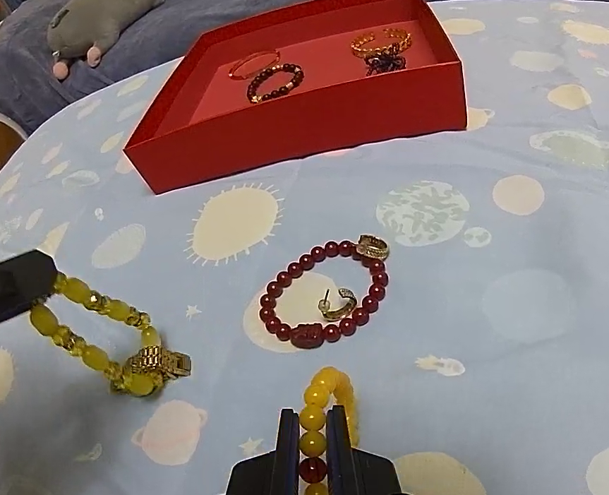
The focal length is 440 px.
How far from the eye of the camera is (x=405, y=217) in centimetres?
23.5

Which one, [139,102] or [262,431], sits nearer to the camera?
[262,431]

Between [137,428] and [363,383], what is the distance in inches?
4.61

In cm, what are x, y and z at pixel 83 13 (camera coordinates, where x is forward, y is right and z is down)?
(101.9, -62.7, -70.4)

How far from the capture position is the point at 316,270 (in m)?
0.231

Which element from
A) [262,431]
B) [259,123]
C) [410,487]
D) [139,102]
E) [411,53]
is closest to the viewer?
[410,487]

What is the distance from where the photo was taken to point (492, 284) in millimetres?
190

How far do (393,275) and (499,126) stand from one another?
0.140 metres

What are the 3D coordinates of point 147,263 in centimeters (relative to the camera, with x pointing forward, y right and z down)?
(28.1, -10.5, 0.8)

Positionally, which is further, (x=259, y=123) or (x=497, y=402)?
(x=259, y=123)

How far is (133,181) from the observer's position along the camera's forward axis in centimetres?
36.8

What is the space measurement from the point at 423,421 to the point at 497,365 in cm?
3.9

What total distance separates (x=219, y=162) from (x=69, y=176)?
24.3 centimetres

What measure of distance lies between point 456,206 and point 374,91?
8.9 centimetres

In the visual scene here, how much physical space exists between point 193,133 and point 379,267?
16.2cm

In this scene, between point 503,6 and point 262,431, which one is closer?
point 262,431

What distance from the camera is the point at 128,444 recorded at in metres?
0.192

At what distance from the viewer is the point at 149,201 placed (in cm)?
33.3

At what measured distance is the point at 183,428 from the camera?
0.190 metres

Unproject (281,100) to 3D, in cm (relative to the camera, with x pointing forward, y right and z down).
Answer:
(26.7, -1.5, -9.4)

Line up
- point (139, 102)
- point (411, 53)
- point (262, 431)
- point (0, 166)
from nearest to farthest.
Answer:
1. point (262, 431)
2. point (411, 53)
3. point (139, 102)
4. point (0, 166)

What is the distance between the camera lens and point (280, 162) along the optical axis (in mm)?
306

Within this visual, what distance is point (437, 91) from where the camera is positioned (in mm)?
253
